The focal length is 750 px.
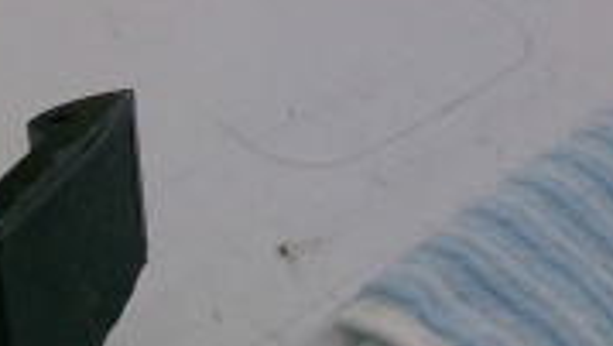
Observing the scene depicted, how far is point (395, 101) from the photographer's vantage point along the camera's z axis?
0.853ft

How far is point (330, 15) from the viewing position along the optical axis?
29.5 cm

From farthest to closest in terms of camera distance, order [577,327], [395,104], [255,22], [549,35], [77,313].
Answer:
[549,35], [255,22], [395,104], [577,327], [77,313]

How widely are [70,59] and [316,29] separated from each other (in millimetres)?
91

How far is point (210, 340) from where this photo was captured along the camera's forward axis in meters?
0.184

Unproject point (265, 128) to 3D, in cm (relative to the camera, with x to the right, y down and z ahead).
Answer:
(-1.3, -1.5, 24.0)

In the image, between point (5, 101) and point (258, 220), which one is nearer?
point (258, 220)

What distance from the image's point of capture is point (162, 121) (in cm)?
23.7

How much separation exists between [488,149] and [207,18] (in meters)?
0.115

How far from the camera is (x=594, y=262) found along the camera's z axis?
0.213m

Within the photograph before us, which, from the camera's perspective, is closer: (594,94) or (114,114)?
(114,114)

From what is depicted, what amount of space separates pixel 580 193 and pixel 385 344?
0.304 ft

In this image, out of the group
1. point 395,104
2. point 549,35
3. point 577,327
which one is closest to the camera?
point 577,327

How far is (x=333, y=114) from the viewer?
25.1 cm

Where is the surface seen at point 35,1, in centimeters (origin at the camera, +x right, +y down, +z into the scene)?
(-9.9, -6.3, 27.4)

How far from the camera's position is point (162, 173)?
221 millimetres

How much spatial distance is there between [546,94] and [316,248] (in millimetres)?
122

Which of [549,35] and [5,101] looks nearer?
[5,101]

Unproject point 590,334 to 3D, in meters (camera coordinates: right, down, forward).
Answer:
(0.075, 0.042, 0.196)

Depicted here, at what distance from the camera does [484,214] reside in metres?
0.220

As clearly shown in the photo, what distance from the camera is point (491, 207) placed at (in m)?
0.222

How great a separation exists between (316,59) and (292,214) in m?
0.077
